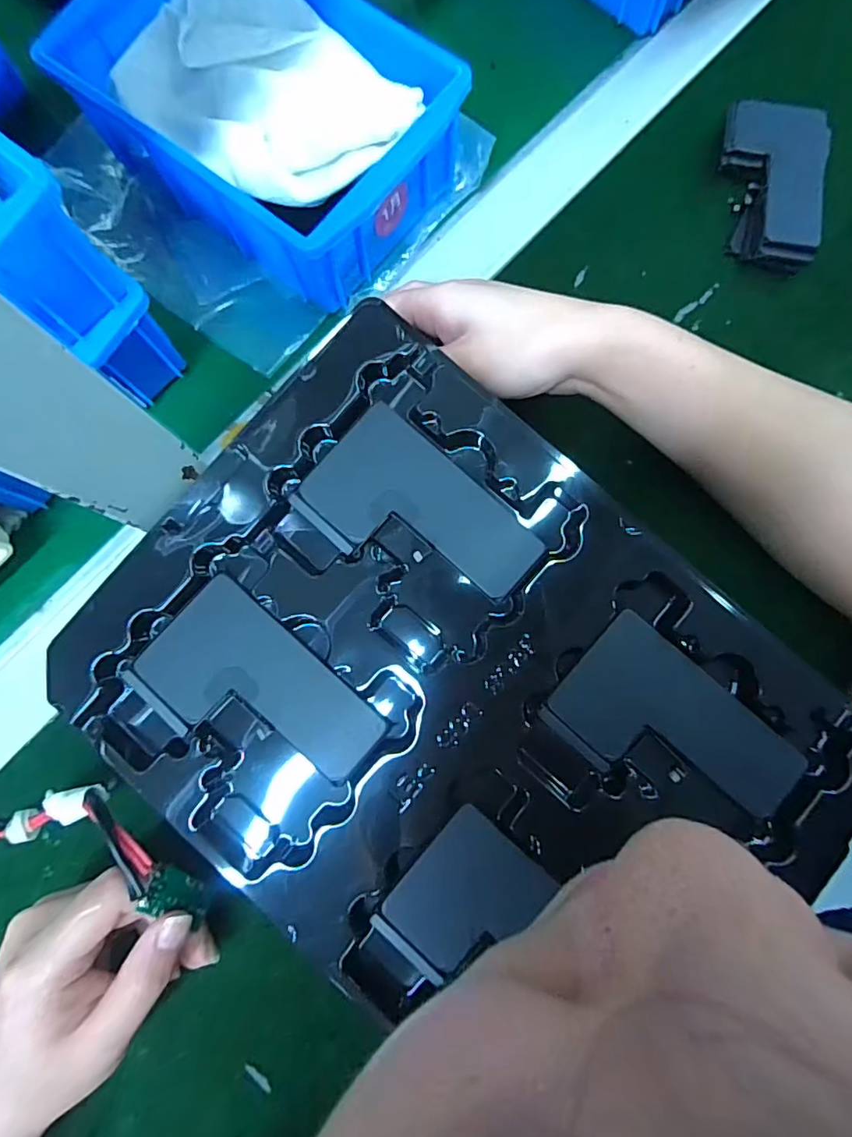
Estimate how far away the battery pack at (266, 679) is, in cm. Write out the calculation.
Edges: (173, 618), (347, 777)
Actual size ~ 9.5 cm
Size in the image = sqrt((347 - 173)**2 + (777 - 618)**2) = 236 px
Focal length ~ 540 px
Distance from the camera = focal length * actual size / size in the image = 540 * 9.5 / 236 = 21.7 cm
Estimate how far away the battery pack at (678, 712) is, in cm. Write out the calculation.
Edges: (583, 655), (773, 815)
Actual size ~ 10.1 cm
Size in the image = sqrt((773 - 583)**2 + (815 - 655)**2) = 248 px
Distance from the camera = focal length * actual size / size in the image = 540 * 10.1 / 248 = 22.0 cm
